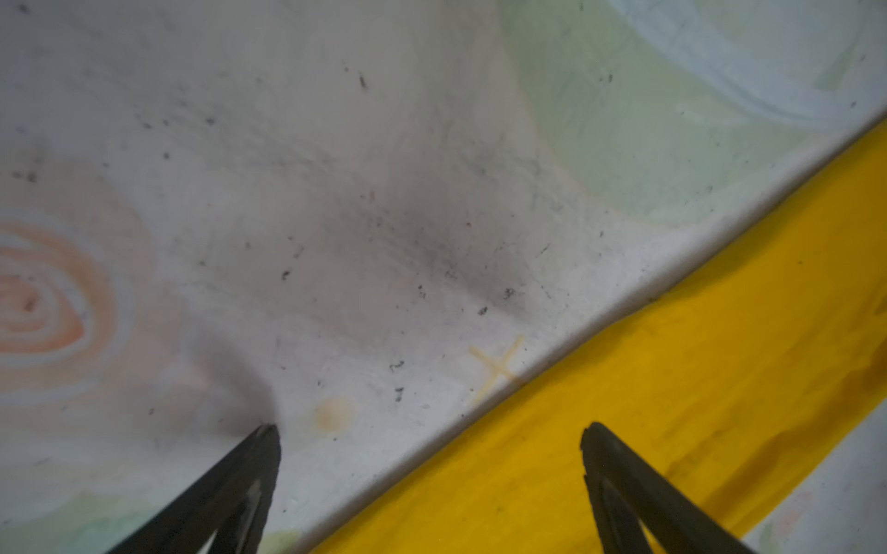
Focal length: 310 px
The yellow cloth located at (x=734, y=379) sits 183 mm from the gripper's fingertips.
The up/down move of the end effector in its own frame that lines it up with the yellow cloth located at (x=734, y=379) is 41 mm down.
